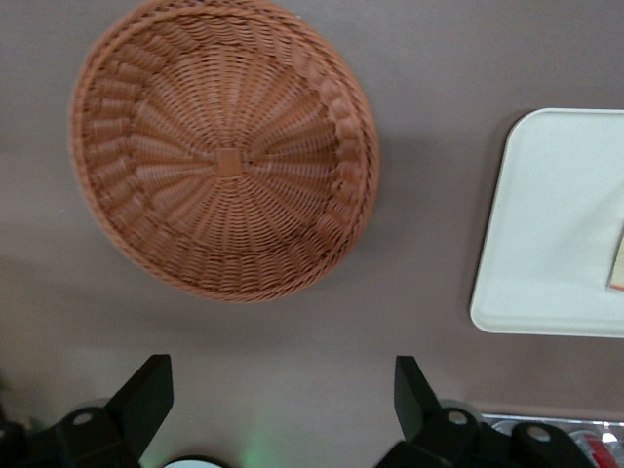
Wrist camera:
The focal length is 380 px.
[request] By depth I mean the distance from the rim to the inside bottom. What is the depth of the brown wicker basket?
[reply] 49 mm
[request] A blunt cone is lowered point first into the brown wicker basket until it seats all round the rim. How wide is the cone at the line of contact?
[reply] 274 mm
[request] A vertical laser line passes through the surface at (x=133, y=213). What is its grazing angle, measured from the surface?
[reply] 33°
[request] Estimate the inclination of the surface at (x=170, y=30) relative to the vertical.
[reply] 31°
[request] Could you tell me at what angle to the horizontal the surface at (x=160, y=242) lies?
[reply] 55°
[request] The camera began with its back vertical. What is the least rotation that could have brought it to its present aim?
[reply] 66°
